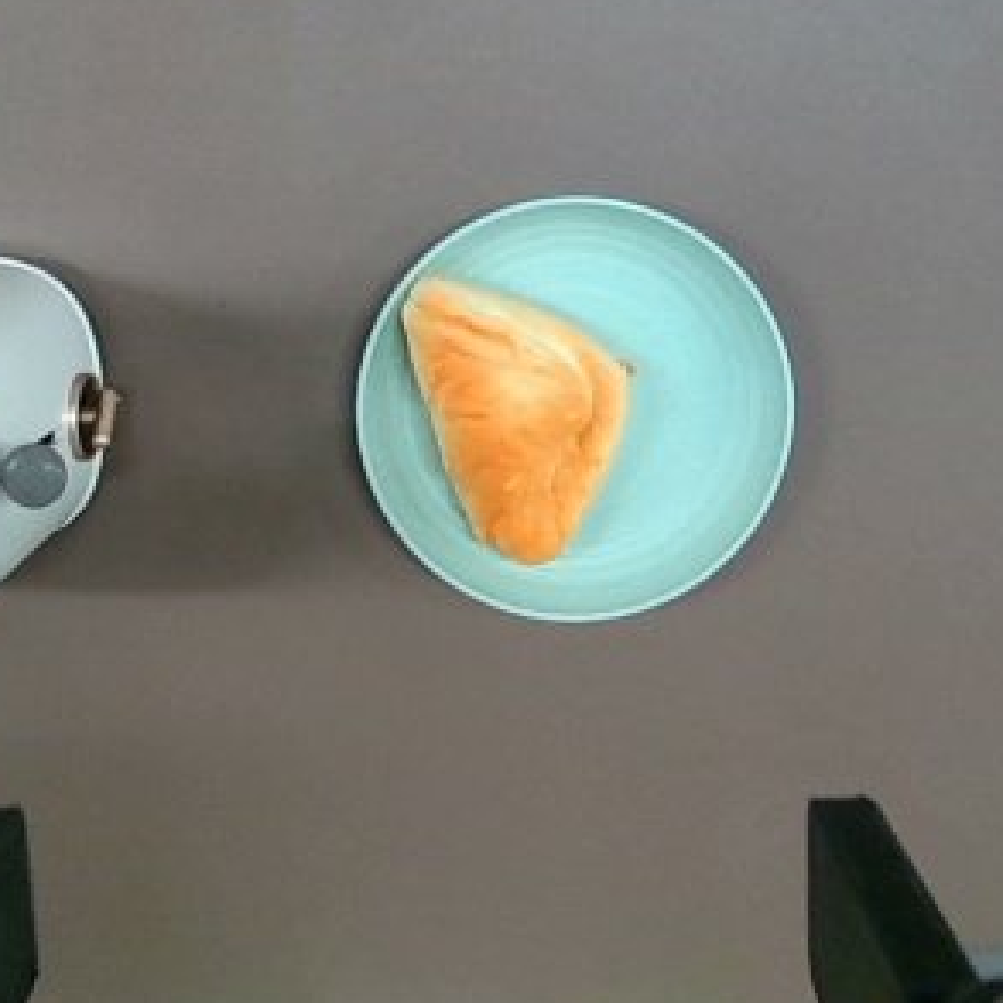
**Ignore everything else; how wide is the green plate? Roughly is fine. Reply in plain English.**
8 inches

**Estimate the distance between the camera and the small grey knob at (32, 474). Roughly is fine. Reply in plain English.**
It's 19 inches away.

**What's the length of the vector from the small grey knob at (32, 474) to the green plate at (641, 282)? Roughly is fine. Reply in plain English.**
Estimated: 11 inches.

